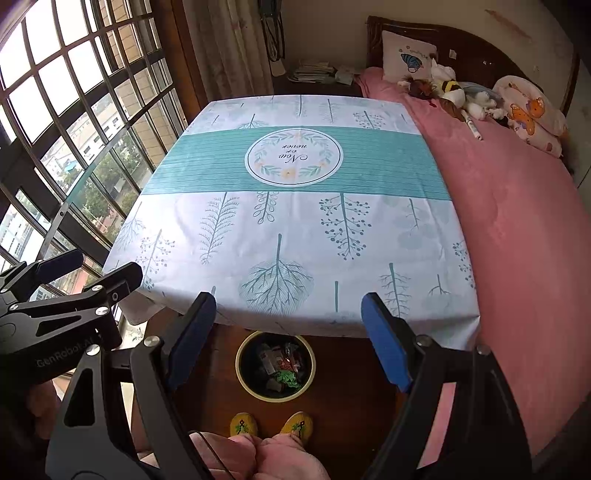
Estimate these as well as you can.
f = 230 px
* **pixel (407, 163) depth from viewpoint (cm):** 42
* **range to pixel (127, 353) (cm):** 7
* **lens-to-pixel (402, 254) distance (cm):** 31
* **closer to viewer pixel (278, 327) vs pixel (200, 318):** pixel (200, 318)
* **distance from camera to pixel (227, 227) (cm):** 36
* **depth at pixel (331, 94) (cm):** 114
